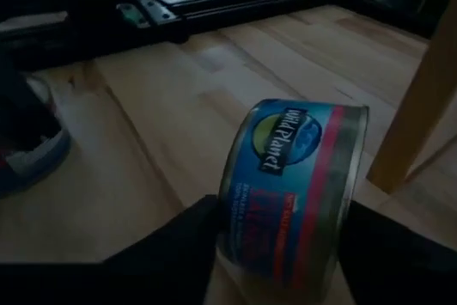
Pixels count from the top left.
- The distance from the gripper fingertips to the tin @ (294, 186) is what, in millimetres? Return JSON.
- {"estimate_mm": 22}
